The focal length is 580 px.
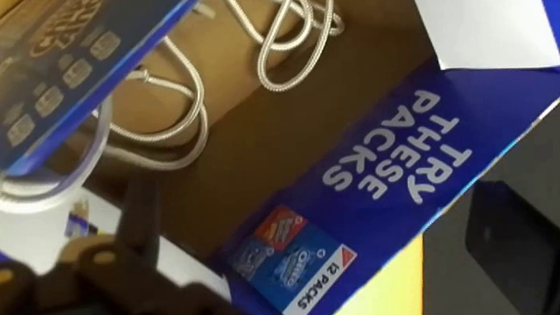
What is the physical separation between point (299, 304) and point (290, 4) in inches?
9.84

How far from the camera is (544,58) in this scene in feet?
0.972

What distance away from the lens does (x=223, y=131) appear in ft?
1.485

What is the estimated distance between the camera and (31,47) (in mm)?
245

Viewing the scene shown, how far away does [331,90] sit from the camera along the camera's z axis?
0.404m

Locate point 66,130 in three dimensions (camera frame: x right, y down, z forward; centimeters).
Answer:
(-7.2, -0.9, 19.0)

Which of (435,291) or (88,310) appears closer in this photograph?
(88,310)

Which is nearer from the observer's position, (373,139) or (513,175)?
(373,139)

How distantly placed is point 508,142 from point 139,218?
207mm

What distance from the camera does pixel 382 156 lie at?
1.044 feet

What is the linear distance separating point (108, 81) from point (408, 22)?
0.257 meters

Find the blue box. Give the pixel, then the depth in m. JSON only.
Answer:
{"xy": [410, 132], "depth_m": 0.319}

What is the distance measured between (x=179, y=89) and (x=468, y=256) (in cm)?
192.9

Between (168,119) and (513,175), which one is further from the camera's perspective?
(513,175)

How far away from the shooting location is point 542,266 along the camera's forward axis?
0.450 ft

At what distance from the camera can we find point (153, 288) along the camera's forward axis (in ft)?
0.329

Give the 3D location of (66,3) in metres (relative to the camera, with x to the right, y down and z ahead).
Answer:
(-0.101, -0.073, 0.262)

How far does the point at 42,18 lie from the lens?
27.0 cm
